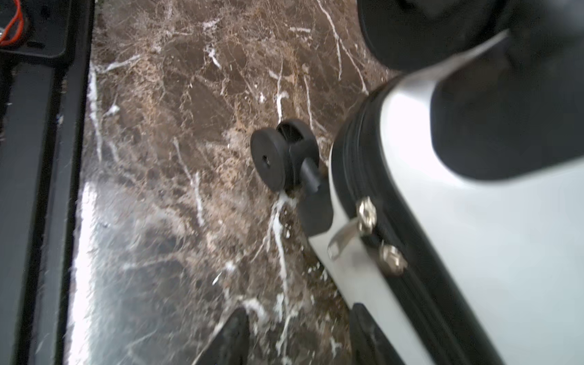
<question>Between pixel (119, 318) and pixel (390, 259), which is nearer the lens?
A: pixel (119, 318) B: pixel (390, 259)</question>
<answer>B: pixel (390, 259)</answer>
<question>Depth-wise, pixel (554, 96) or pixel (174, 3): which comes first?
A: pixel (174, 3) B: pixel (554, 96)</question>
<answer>B: pixel (554, 96)</answer>
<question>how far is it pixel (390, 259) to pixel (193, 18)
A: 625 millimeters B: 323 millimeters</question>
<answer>B: 323 millimeters</answer>
